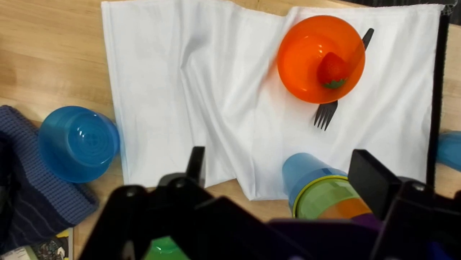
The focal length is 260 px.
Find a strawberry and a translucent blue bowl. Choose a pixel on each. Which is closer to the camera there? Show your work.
Strawberry: pixel (332, 70), depth ≈ 36.9 cm
Translucent blue bowl: pixel (79, 140), depth ≈ 44.6 cm
Depths: 36.9 < 44.6
Closer to the camera: strawberry
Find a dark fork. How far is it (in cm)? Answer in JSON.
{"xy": [327, 108], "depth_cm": 41.2}
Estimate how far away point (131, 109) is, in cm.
43.2
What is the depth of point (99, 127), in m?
0.441
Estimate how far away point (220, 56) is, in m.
0.413
